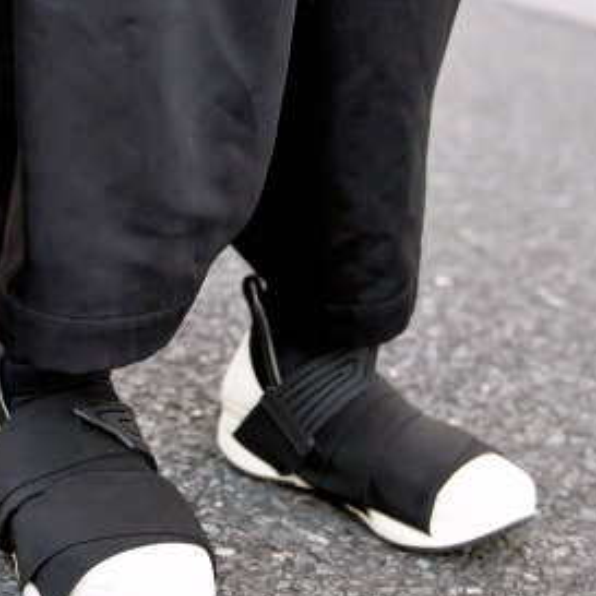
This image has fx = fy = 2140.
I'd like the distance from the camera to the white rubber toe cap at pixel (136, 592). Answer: 1.26 m
